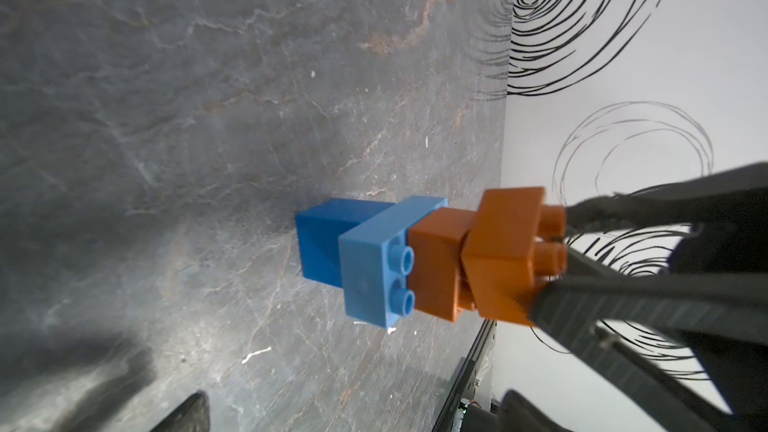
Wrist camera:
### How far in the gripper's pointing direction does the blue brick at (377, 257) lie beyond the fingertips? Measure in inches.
approx. 1.1 in

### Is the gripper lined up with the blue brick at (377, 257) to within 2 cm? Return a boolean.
false

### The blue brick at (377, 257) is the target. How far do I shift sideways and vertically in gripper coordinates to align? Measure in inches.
right by 0.3 in, then up by 1.3 in

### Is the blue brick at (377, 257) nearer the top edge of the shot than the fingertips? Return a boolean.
true

